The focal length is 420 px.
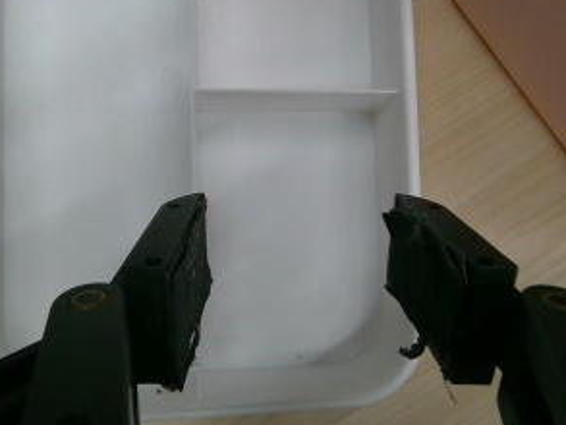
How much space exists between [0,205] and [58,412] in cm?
13.7

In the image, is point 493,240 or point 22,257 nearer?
point 22,257

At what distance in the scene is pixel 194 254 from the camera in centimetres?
9.0

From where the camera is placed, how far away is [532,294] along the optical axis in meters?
0.07

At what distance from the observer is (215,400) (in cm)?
14.6

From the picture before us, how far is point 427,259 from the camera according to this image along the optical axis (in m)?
0.09

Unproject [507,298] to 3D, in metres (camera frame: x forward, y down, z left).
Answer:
(0.075, 0.015, -0.039)

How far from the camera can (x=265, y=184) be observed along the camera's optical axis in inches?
6.72

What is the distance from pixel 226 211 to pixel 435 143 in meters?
0.09

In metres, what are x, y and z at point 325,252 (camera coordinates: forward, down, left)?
(0.174, 0.016, -0.017)

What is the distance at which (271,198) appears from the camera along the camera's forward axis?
171 millimetres

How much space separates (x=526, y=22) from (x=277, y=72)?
0.312ft

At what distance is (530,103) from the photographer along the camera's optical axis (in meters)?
0.19

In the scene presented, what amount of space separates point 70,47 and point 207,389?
0.467ft

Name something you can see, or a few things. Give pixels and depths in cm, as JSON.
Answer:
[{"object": "tray", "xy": [95, 169], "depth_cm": 16.1}]

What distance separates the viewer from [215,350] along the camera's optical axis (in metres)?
0.17

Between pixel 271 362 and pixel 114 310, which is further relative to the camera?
pixel 271 362

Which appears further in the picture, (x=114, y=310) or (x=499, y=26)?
(x=499, y=26)
